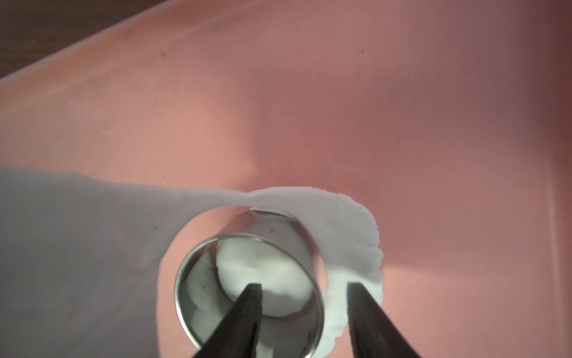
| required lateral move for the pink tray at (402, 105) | right |
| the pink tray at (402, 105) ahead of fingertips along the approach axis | 6 cm |
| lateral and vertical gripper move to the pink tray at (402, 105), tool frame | right: 6 cm and up: 7 cm |
